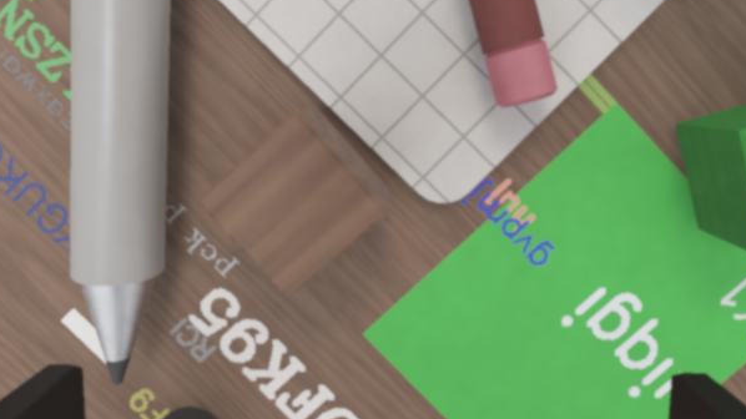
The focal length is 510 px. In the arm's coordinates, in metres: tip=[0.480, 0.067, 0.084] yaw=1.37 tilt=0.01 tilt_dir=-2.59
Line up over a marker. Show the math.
Marker: at (119, 81)
Where the gripper would land: (379, 310)
Gap right in the image ~ -0.052 m
Gap up in the image ~ 0.057 m
Image right, in the arm's axes = (cos(yaw), sin(yaw)) = (cos(1.37), sin(1.37)) = (0.199, 0.980)
Image up, in the arm's axes = (-sin(yaw), cos(yaw)) = (-0.980, 0.199)
Move = gap right * image right + gap up * image up = -0.052 * (0.199, 0.980) + 0.057 * (-0.980, 0.199) = (-0.066, -0.040) m
Goal = tip + move = (0.480, 0.067) + (-0.066, -0.040) = (0.414, 0.027) m
Length of the move = sqrt((-0.066)**2 + (-0.040)**2) = 0.077 m
Lined up before moving (within 0.02 m)? 0.077 >= 0.02, so no
